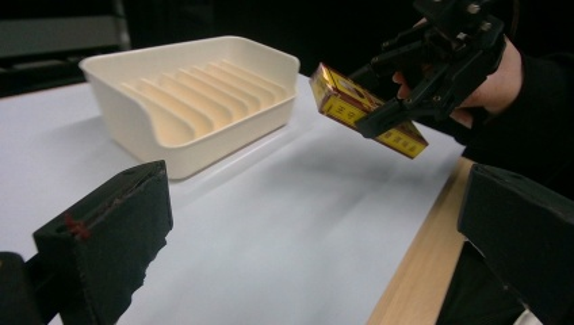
how far is point column 26, row 84 from point column 261, row 159 in real life
I need it in m.
Answer:
about 1.896 m
how far is point column 325, row 272 from point column 326, row 153 in real life
I need it in m.
Answer:
about 0.182 m
how far is point column 295, row 276 from point column 301, row 175 in real life
I need it in m.
Answer:
about 0.134 m
How much more distant from the viewpoint is point column 429, row 138 than point column 261, row 159? I need it in m.
Answer:
about 0.114 m
ok so point column 326, row 153 and point column 26, row 84, which one is further away from the camera in this shot
Answer:
point column 26, row 84
At what distance from the camera does point column 295, row 276 appear? I need it in m.
Answer:
about 0.246 m
Between point column 301, row 175 and point column 325, row 272, which is further from where the shot was taken?
Answer:
point column 301, row 175
